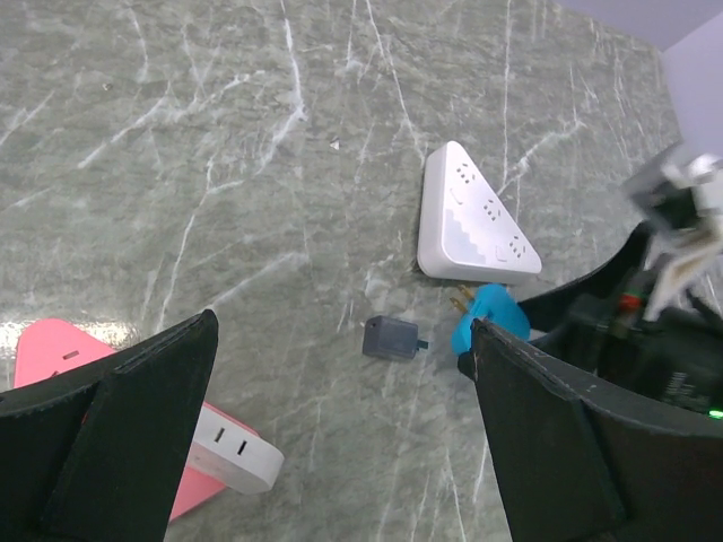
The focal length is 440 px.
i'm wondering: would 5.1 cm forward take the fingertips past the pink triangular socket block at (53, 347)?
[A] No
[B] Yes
B
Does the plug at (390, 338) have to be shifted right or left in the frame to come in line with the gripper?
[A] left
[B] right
A
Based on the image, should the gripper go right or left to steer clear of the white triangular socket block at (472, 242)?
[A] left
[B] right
A
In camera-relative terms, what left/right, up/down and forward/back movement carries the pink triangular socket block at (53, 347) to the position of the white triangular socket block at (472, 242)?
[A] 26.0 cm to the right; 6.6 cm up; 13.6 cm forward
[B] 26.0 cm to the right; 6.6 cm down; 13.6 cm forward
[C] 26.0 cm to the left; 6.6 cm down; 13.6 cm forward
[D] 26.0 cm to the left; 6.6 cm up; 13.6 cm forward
A
